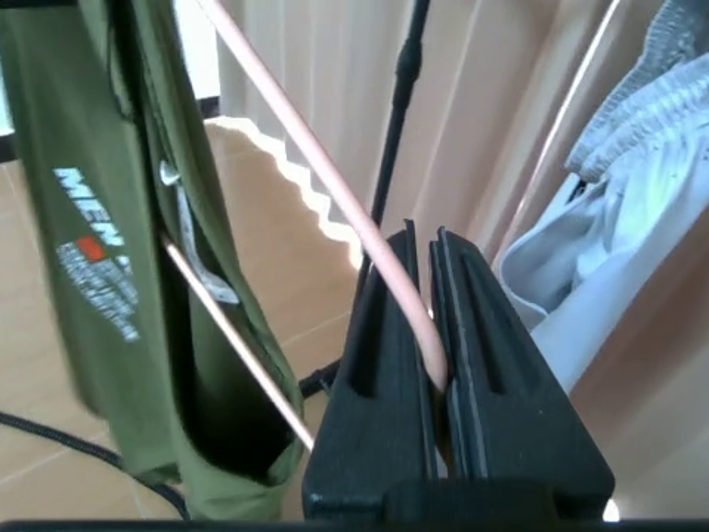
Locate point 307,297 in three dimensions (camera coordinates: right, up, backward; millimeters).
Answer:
(-128, -89, -1376)

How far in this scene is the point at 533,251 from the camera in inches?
15.45

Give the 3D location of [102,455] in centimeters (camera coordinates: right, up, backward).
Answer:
(-53.6, -40.6, -106.1)

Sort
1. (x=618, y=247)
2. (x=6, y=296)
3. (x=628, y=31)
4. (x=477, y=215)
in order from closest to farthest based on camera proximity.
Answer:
(x=618, y=247), (x=628, y=31), (x=477, y=215), (x=6, y=296)

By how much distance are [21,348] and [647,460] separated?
1430 millimetres

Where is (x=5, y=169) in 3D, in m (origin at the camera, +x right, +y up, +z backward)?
(-1.119, 0.311, -1.619)

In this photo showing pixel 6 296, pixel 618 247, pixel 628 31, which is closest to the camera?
pixel 618 247

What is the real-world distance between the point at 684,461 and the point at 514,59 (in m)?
0.75

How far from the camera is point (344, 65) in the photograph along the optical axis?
1041mm

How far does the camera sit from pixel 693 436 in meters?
0.77

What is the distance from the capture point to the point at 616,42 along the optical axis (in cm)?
60.4

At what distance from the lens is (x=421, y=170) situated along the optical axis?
1018 mm

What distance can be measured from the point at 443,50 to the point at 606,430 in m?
0.80

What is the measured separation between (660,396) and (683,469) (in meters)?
0.15

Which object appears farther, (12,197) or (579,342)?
(12,197)

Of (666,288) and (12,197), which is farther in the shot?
(12,197)

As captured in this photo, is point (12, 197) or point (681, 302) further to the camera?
point (12, 197)

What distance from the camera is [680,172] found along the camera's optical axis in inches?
11.79

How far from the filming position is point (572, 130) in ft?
2.30

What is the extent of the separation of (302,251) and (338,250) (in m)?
0.11

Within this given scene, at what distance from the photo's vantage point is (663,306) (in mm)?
725

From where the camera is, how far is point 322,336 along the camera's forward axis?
1.30 meters

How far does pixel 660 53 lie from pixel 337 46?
753 mm
